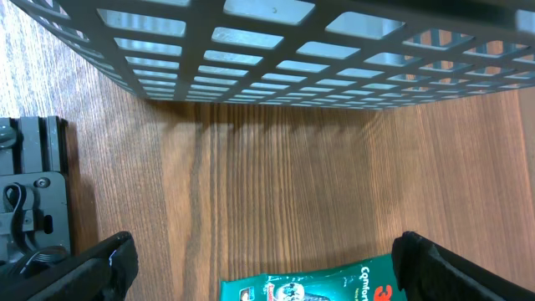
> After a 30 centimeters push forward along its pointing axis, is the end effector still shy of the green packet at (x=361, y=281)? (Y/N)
N.
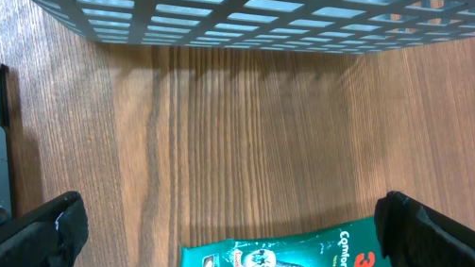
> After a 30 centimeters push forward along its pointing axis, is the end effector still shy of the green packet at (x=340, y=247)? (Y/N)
N.
